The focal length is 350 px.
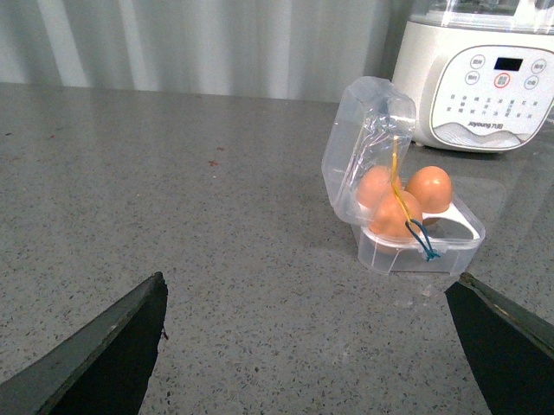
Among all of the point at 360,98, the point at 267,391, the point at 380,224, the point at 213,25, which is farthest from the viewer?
the point at 213,25

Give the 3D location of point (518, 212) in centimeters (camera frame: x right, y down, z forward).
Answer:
(27.0, -0.1, 38.1)

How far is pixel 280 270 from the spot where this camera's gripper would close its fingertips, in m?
0.177

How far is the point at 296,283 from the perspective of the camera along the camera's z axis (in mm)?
265

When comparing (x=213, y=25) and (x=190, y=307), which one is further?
(x=213, y=25)

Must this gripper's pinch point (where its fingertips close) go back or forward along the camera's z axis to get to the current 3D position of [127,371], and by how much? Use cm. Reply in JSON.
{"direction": "back", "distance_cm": 2.3}

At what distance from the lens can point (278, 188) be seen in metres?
0.391

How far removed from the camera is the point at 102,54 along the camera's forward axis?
697 mm

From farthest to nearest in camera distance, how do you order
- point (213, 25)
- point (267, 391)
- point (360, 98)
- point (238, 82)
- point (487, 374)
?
1. point (238, 82)
2. point (213, 25)
3. point (360, 98)
4. point (267, 391)
5. point (487, 374)

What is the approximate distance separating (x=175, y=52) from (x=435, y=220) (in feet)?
2.015

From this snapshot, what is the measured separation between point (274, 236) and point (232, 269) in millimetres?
57

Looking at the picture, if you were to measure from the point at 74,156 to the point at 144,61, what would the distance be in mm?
351

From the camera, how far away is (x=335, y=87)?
27.91 inches

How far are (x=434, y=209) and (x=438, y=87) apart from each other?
23.0cm

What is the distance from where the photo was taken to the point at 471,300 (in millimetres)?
90

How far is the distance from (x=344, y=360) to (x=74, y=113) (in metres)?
0.599

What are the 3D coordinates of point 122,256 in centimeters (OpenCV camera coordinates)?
(-12.6, 3.6, 28.2)

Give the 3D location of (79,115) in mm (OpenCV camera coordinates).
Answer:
(-333, -165, 579)

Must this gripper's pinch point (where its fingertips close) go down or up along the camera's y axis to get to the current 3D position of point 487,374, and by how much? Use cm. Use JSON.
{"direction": "down", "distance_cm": 1.9}

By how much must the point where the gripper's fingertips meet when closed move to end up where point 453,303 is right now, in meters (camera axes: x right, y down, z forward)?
(0.042, 0.005, -0.003)

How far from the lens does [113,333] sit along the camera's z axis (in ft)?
0.241

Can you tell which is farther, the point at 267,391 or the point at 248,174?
the point at 248,174

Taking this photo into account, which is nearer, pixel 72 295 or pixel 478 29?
pixel 72 295

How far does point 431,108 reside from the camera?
0.459 metres

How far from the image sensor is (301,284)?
264 mm

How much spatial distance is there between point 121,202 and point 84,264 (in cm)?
9.5

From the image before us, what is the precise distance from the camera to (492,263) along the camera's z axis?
0.978ft
